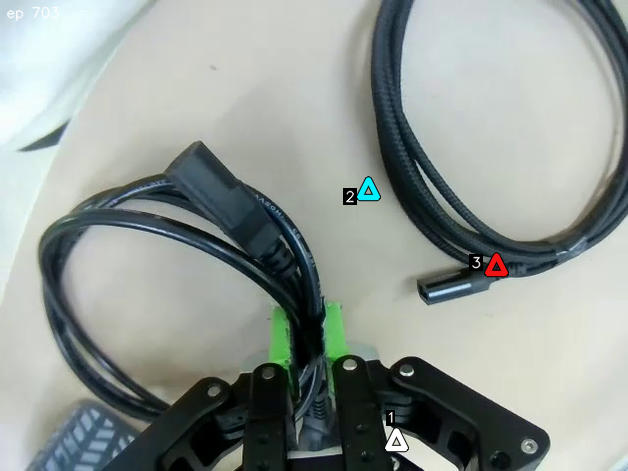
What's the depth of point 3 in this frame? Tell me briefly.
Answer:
About 6.2 in.
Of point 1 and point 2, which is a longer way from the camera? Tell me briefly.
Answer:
It would be point 1.
